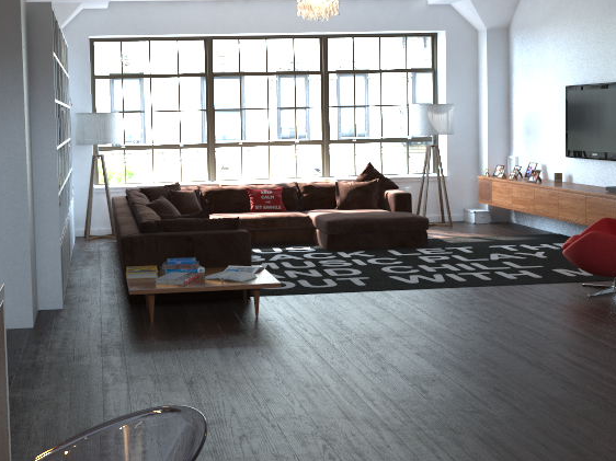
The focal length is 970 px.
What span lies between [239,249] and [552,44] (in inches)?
223

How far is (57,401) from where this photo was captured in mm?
5115

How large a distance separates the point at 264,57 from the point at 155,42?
4.86 ft

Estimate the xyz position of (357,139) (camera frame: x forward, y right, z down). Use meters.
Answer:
(13.30, 0.67, -1.24)

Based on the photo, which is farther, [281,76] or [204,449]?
[281,76]

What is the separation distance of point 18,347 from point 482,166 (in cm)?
826

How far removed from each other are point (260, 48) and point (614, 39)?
4.59 meters

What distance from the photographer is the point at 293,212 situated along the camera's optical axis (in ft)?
37.5

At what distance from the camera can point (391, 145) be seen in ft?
44.1

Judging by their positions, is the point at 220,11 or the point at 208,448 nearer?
the point at 208,448

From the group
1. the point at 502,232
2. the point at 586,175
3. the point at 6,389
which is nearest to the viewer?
the point at 6,389

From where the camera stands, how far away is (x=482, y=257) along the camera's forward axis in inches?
393

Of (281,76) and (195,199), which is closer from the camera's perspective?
(195,199)

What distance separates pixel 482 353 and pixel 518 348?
263 mm

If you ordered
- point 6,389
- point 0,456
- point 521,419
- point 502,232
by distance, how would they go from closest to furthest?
point 0,456 → point 6,389 → point 521,419 → point 502,232

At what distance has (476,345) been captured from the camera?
6325 millimetres

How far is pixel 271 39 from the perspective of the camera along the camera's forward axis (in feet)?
42.4

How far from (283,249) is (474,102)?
398 cm

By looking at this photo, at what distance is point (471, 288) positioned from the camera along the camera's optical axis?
8.32 m

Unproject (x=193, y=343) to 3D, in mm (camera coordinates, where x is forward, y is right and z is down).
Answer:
(6417, -757, 744)

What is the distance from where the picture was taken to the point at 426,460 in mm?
4271

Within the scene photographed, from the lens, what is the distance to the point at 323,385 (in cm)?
541

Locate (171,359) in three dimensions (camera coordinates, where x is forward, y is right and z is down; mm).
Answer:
(5991, -843, 797)
